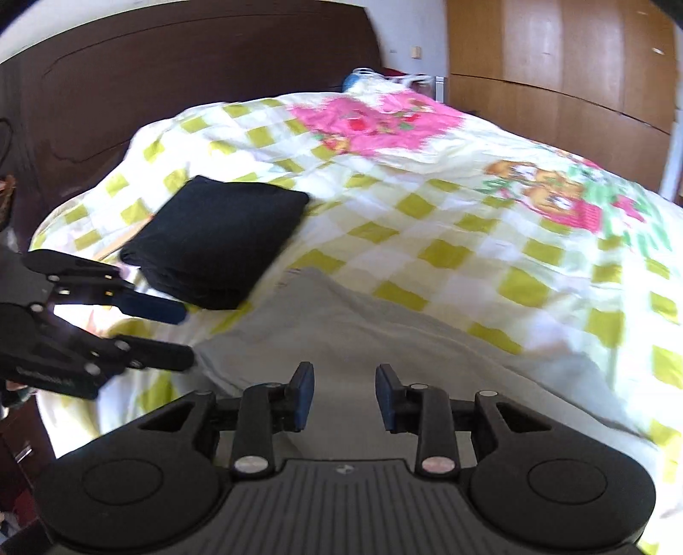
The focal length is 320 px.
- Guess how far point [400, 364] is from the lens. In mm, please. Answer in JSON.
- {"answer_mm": 213}
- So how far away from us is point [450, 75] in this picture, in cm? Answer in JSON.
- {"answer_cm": 179.6}
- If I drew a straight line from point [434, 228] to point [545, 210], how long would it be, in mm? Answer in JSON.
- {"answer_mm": 250}
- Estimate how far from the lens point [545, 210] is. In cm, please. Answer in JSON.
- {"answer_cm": 47.4}
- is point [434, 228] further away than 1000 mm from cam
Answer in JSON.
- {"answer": false}
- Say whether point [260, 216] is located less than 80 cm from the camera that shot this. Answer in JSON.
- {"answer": true}
